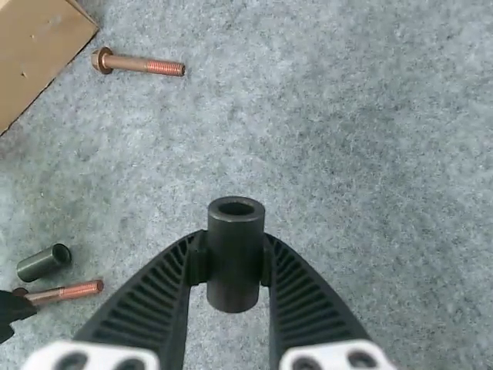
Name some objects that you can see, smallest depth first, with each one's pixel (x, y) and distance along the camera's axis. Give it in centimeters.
1. copper bolt: [92, 287], 24.7 cm
2. brown cardboard box: [38, 38], 26.1 cm
3. copper bolt: [103, 59], 27.2 cm

